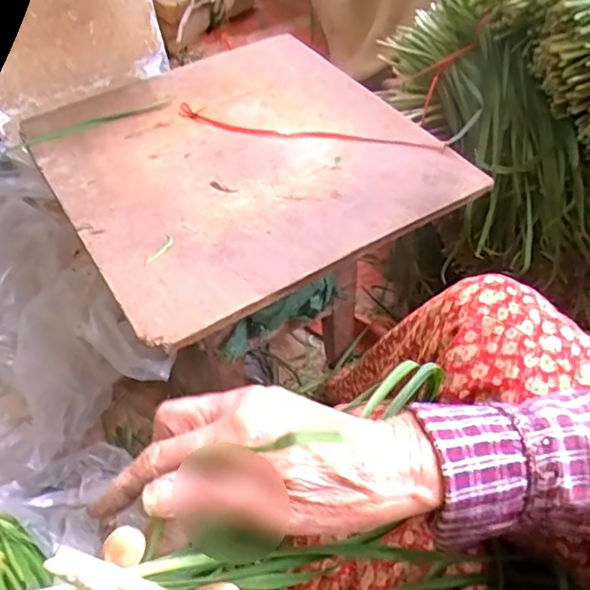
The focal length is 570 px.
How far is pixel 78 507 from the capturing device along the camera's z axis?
2.446 feet

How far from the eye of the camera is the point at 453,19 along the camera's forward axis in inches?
34.26

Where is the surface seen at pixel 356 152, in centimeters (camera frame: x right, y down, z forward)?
(7.5, -17.4, 70.4)

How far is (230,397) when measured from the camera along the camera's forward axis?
11.20 inches

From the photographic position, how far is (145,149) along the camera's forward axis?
28.09 inches

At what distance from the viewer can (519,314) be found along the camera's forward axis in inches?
15.74

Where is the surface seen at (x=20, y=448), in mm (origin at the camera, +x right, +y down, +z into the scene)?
(-390, 218, 816)

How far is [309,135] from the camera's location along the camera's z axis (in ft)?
2.428

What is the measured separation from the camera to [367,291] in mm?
1043

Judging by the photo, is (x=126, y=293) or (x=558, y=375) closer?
(x=558, y=375)

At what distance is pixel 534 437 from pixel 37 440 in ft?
2.425

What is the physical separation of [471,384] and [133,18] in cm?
71.9

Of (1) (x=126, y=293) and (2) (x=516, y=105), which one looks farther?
(2) (x=516, y=105)

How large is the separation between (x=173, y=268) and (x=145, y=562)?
1.175ft

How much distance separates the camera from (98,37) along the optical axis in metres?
0.814

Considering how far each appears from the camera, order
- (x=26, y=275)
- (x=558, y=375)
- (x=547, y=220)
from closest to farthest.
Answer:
(x=558, y=375) < (x=547, y=220) < (x=26, y=275)

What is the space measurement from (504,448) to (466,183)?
0.461 metres

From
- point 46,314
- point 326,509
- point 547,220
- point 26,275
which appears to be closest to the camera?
point 326,509

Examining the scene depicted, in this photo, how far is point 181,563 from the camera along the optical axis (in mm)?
263

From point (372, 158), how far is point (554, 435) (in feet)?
1.609

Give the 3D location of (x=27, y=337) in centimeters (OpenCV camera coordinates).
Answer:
(-36.3, 5.7, 77.8)

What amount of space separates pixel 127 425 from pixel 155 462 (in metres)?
0.664

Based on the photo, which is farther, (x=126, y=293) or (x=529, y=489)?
(x=126, y=293)
